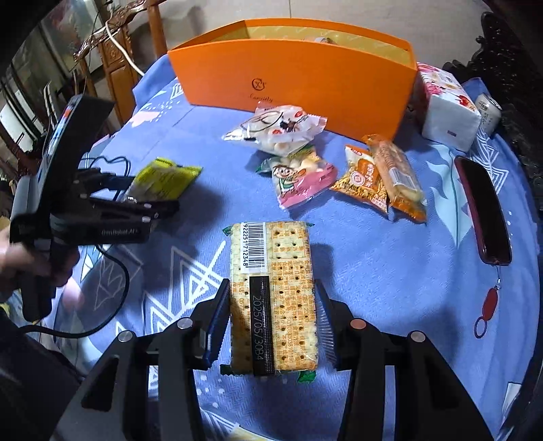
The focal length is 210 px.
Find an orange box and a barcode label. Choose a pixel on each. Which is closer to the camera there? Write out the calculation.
Orange box: at (357, 81), depth ≈ 15.6 cm
Barcode label: at (253, 233), depth ≈ 12.5 cm
Compare the depths: 12.5 < 15.6
Closer: barcode label
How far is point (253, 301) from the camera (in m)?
0.106
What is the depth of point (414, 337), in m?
0.061
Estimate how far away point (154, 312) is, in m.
0.157
